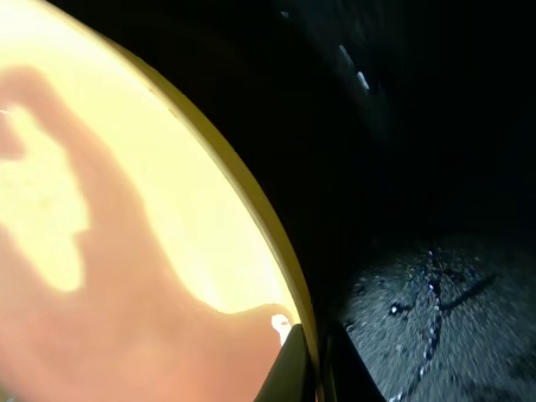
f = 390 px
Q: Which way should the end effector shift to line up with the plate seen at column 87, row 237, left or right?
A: left
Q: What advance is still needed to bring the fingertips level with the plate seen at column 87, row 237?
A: about 37 millimetres
